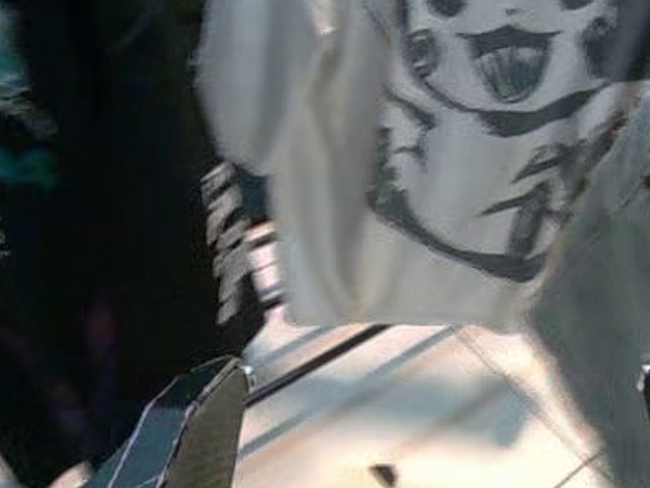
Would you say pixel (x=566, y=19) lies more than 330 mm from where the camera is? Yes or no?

Yes

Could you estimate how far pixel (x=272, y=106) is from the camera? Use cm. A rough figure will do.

Approx. 66 cm

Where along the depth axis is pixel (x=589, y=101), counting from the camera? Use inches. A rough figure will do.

Approx. 23 in

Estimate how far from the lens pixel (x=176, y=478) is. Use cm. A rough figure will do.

Approx. 8 cm

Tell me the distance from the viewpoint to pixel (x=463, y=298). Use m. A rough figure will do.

Approx. 0.79 m

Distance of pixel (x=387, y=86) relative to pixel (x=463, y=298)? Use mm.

Approx. 277 mm

